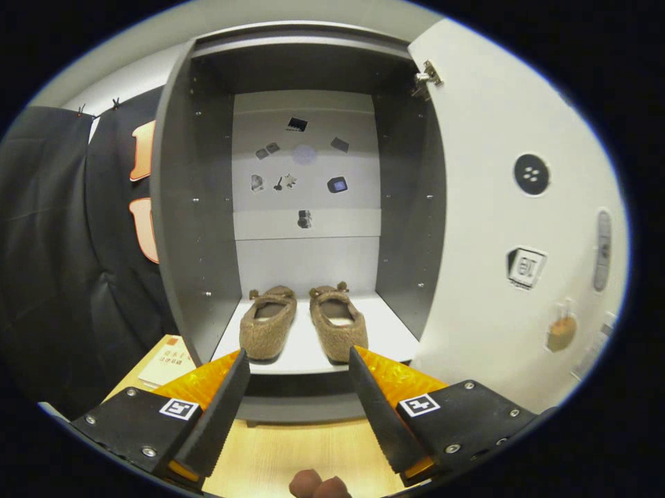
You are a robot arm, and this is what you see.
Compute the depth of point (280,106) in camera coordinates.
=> 449 millimetres
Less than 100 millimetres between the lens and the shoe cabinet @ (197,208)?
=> nope
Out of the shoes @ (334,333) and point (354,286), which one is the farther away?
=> point (354,286)
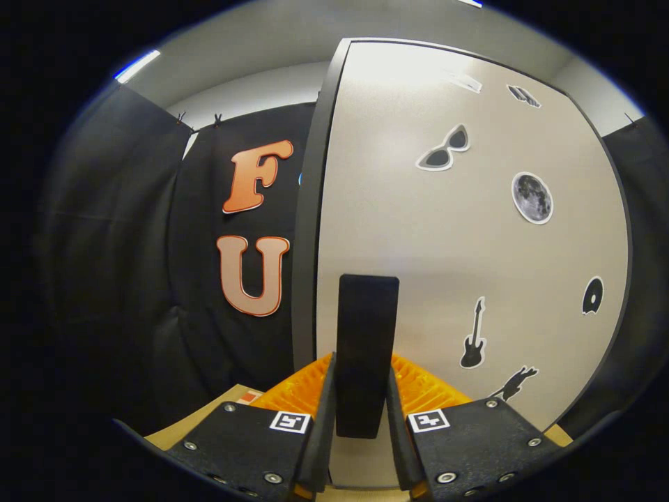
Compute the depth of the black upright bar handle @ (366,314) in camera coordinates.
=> 119 millimetres
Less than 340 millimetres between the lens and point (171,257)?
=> nope
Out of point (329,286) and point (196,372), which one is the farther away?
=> point (196,372)
